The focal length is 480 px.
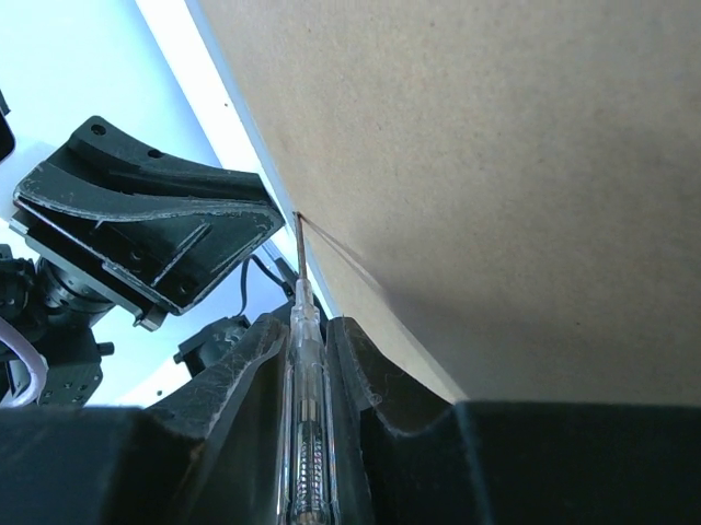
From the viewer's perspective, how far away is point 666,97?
1.53 inches

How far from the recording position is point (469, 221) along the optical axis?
81mm

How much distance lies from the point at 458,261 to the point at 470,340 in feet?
0.08

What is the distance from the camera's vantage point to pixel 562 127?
51mm

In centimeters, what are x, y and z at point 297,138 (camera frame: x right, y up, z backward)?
(-1.7, 4.0, -15.1)

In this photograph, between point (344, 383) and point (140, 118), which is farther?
point (140, 118)

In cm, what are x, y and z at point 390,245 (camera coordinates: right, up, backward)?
(1.0, 0.4, -12.5)

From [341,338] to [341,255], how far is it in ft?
0.24

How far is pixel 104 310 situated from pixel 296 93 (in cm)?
22.8

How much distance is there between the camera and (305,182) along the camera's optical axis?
172 millimetres

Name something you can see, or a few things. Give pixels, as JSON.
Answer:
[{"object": "thin clear-handled screwdriver", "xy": [306, 427]}]

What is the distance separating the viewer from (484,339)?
0.10 m

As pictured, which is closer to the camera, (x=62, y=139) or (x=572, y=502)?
(x=572, y=502)

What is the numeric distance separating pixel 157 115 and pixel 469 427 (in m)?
0.70

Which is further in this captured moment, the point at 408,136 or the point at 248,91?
the point at 248,91

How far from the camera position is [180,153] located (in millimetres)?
667

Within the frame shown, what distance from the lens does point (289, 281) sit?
0.59 metres

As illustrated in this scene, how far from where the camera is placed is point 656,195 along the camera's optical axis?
45 mm
